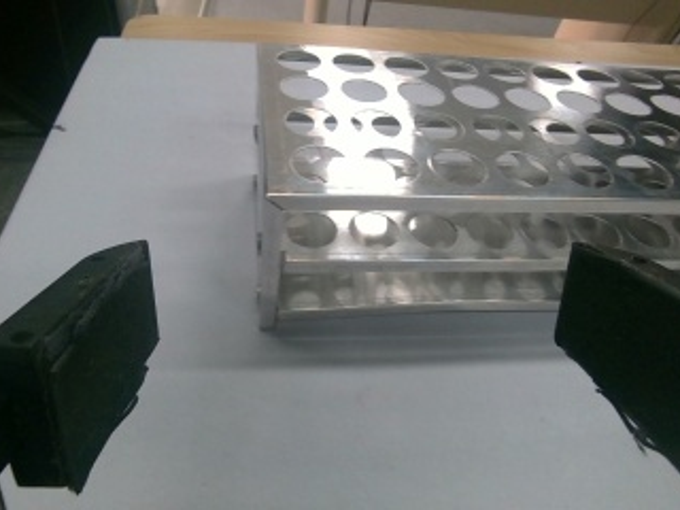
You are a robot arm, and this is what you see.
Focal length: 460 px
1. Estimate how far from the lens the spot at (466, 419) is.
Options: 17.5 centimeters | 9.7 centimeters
17.5 centimeters
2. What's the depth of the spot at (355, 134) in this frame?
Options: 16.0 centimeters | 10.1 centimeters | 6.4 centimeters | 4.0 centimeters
16.0 centimeters
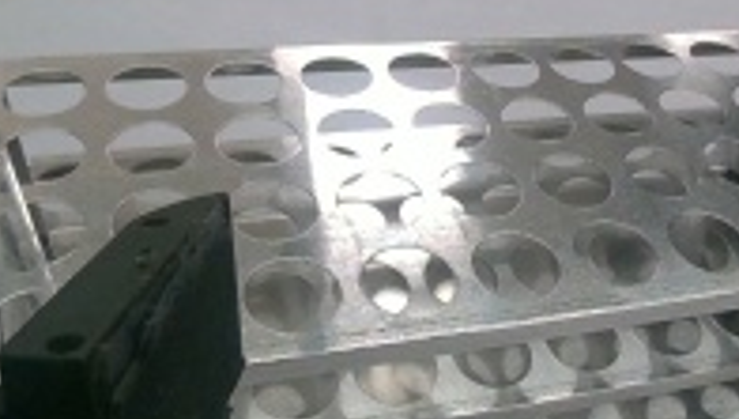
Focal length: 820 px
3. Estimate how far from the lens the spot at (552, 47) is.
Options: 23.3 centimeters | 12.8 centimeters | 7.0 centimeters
23.3 centimeters
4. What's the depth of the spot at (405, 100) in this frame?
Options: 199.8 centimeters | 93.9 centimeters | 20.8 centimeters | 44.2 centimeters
20.8 centimeters
